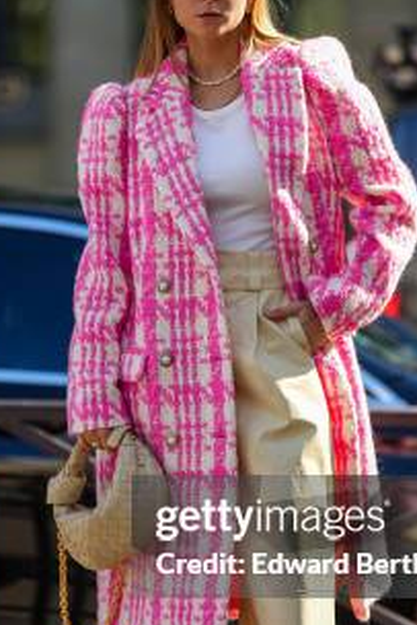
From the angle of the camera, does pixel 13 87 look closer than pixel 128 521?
No

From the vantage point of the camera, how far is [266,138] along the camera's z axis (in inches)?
306

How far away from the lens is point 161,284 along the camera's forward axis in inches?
305

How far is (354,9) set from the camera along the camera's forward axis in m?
53.0

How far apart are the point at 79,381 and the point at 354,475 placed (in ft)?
1.88

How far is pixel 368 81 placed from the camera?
1985 inches

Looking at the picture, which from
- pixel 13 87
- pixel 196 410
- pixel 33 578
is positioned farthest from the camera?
pixel 13 87

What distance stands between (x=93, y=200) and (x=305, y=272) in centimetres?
45

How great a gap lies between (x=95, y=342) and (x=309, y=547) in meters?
0.56

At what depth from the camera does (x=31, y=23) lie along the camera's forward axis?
56105 mm

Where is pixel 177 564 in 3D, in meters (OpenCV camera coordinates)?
(-0.06, 0.48, 7.82)

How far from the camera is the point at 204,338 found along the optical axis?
7708 mm

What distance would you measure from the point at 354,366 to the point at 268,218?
1.20ft

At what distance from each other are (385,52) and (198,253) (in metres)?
10.2

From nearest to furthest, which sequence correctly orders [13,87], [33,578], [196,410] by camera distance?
1. [196,410]
2. [33,578]
3. [13,87]

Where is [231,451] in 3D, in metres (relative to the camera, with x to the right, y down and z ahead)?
(0.04, 0.26, 7.73)

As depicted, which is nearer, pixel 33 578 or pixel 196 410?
pixel 196 410

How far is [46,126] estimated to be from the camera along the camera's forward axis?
5552 centimetres

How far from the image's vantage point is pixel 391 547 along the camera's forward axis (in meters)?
10.0

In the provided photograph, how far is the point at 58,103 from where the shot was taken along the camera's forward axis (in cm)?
5535

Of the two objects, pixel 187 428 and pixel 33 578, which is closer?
pixel 187 428

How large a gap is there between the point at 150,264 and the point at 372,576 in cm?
78

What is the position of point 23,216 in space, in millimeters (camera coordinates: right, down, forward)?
(-501, -259, 11094)
